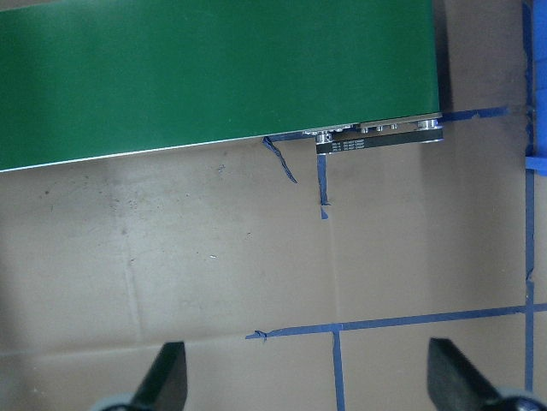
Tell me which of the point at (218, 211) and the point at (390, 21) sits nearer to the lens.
The point at (390, 21), I think.

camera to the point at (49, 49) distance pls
Its depth is about 385 mm.

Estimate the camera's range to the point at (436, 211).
I'd estimate 470 mm.

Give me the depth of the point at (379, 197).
Approximately 469 mm.

